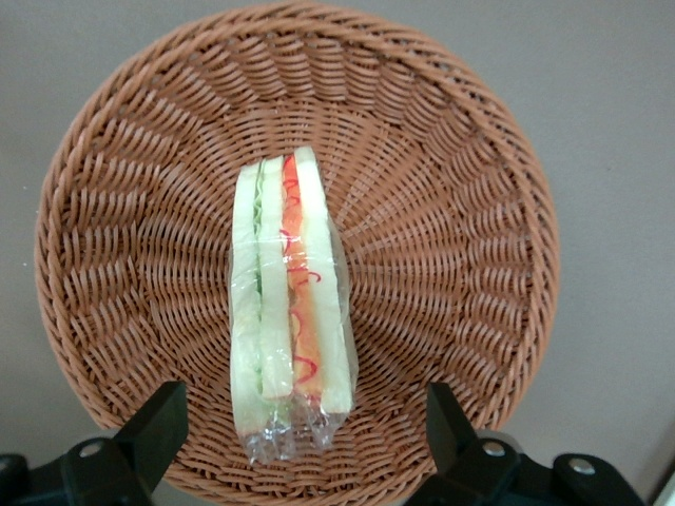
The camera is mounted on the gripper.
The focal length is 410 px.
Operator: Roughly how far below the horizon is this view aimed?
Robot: 82°.
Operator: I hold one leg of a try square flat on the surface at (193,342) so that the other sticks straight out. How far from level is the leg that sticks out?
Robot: 87°.
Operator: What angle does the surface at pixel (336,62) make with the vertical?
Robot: 28°.
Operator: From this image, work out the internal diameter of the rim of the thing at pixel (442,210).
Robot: 10.6in.
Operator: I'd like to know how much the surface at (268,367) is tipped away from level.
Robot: 36°.
